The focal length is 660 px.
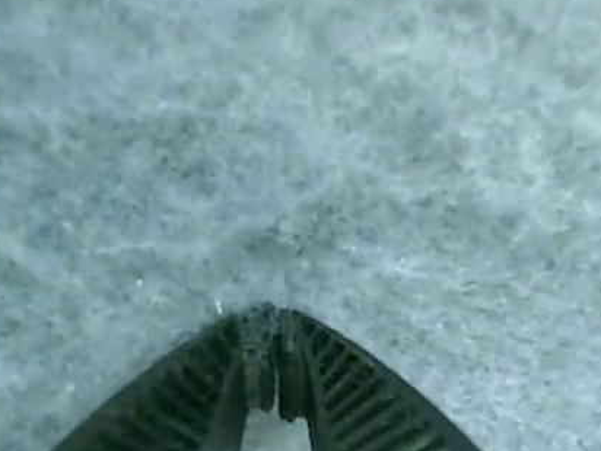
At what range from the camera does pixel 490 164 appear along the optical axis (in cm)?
11.5

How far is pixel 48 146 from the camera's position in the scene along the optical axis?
114mm

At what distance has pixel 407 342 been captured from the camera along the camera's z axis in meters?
0.122

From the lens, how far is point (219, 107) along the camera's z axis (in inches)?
4.45

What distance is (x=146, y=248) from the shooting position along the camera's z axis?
117 mm

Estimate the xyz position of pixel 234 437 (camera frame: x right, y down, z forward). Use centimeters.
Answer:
(-1.0, 3.2, 10.0)

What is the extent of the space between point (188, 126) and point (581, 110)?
69mm

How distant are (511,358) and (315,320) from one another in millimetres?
38

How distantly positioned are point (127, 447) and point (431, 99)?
7.2 centimetres

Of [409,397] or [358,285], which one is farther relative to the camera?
[358,285]

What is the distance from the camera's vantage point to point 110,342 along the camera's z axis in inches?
4.72

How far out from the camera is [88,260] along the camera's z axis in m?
0.117

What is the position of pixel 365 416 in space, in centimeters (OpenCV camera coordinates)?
(0.9, 2.7, 9.4)

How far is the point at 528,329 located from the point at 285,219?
5.0 centimetres

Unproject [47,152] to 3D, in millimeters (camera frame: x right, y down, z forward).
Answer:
(-43, -12, 114)

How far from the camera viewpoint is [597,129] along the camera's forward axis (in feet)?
0.375

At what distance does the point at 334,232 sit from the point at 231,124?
2.6 centimetres

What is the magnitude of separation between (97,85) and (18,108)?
14 millimetres

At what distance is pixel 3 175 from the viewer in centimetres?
11.4
